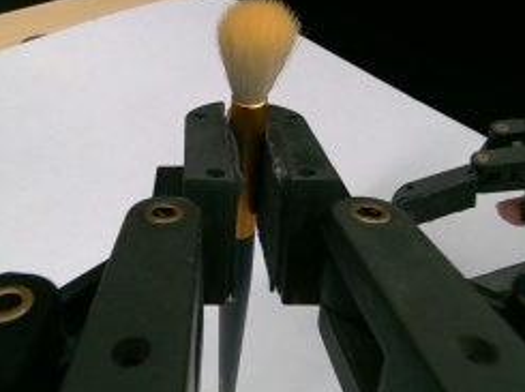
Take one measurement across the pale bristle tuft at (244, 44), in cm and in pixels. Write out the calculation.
Physical size ≈ 1.5 cm
Endpoints: (219, 31), (284, 65)
Size in the image = sqrt((284 - 219)^2 + (65 - 31)^2) = 73 px
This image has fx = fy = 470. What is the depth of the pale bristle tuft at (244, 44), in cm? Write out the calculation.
Depth = focal length * physical size / size in the image = 470 * 1.5 / 73 = 9.7 cm
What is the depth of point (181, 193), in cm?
9.2
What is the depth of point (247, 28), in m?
0.092
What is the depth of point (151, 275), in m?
0.062
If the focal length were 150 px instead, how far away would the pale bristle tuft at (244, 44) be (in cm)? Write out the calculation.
Depth = focal length * physical size / size in the image = 150 * 1.5 / 73 = 3.1 cm
